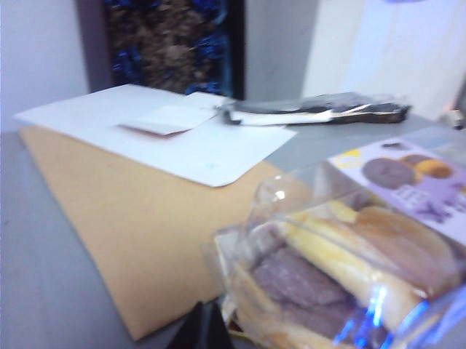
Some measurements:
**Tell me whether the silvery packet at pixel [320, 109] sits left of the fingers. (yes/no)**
No

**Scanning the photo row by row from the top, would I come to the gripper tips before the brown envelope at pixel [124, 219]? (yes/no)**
No.

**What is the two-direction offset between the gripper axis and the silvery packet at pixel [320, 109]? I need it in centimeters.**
Go 9.4 centimeters to the right and 3.1 centimeters down.

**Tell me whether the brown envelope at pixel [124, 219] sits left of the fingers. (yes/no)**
Yes

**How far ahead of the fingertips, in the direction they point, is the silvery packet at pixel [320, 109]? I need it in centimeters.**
28.1 centimeters in the pointing direction.

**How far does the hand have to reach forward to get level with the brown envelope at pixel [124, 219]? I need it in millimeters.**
Approximately 87 millimeters.

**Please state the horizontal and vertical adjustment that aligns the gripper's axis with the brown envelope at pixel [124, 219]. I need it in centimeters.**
The in-plane displacement from the gripper axis to the brown envelope at pixel [124, 219] amounts to 5.7 centimeters to the left and 3.4 centimeters down.

